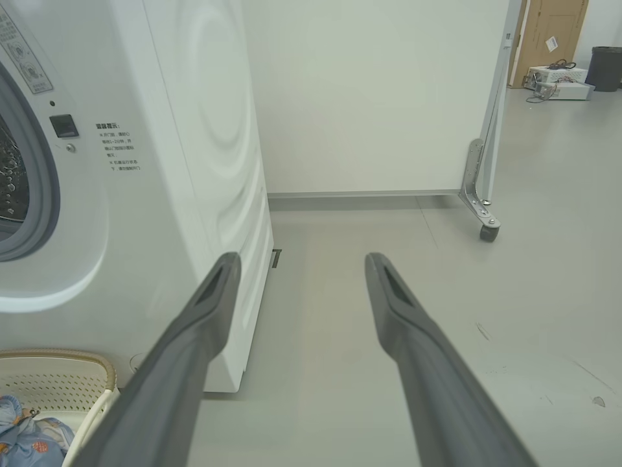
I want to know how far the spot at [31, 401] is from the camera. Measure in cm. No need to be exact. 47 cm.
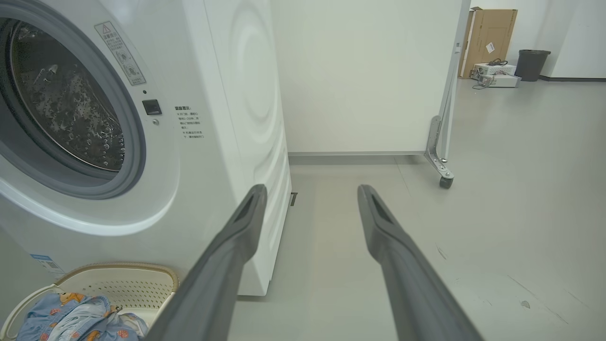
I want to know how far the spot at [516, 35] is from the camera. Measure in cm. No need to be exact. 218 cm.
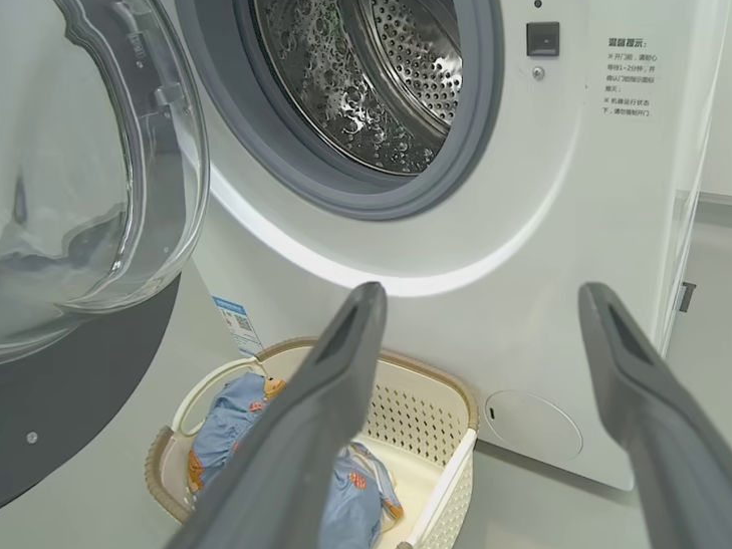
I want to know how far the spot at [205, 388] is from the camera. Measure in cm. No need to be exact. 55 cm.
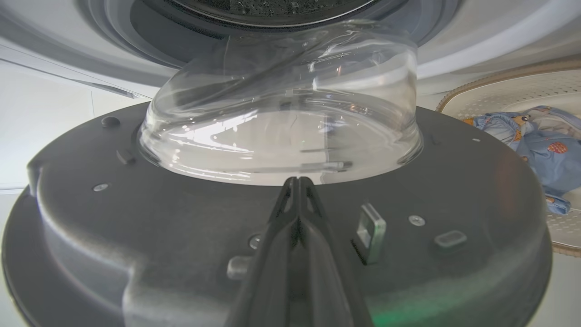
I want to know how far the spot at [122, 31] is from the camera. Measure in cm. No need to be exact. 18 cm.
